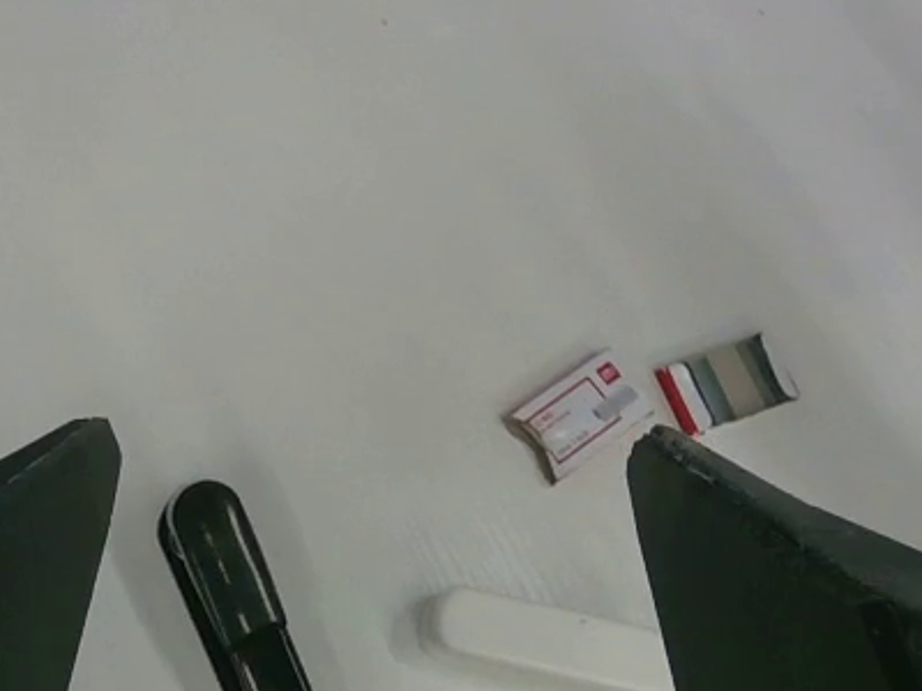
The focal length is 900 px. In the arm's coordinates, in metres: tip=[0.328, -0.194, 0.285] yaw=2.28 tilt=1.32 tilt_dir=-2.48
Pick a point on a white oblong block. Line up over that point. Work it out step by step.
White oblong block: at (475, 629)
Where the gripper would land: (270, 623)
Error right in the image ≈ 0.085 m
Error up in the image ≈ 0.002 m
Image right, in the arm's axes = (cos(yaw), sin(yaw)) = (cos(2.28), sin(2.28)) = (-0.651, 0.759)
Image up, in the arm's axes = (-sin(yaw), cos(yaw)) = (-0.759, -0.651)
Move = error right · image right + error up · image up = 0.085 · (-0.651, 0.759) + 0.002 · (-0.759, -0.651) = (-0.057, 0.063) m
Target = tip + move = (0.328, -0.194) + (-0.057, 0.063) = (0.271, -0.131) m
Length of the move = √((-0.057)² + 0.063²) = 0.085 m
Already lined up (within 0.02 m)? 0.085 ≥ 0.02, so no
